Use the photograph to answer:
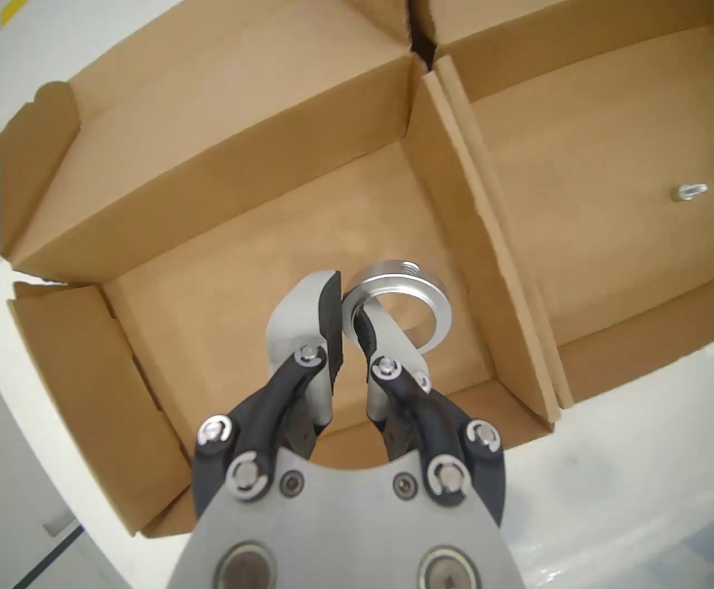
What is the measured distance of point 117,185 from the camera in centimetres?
16.4

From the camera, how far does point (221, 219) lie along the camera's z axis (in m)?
0.213

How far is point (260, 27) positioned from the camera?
0.657 feet

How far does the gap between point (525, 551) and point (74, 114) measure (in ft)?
2.157

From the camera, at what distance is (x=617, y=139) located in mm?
183

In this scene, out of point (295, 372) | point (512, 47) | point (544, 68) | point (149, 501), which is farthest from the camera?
point (149, 501)

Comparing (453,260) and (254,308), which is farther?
(254,308)

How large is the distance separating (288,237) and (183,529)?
0.787 feet

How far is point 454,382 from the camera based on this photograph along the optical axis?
0.217 meters

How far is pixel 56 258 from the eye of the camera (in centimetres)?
18.0

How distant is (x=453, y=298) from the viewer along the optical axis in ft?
0.682

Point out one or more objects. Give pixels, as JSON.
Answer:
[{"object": "silver metal ring", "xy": [399, 295]}]

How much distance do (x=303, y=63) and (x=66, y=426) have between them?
0.973ft

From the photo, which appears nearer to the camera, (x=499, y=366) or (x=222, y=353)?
(x=499, y=366)

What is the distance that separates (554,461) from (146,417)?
366 mm

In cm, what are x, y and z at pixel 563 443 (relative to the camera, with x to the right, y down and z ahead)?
(18.9, 12.8, 22.1)

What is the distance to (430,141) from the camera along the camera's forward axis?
15.8 cm

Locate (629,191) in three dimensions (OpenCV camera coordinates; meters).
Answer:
(0.217, -0.082, 0.188)
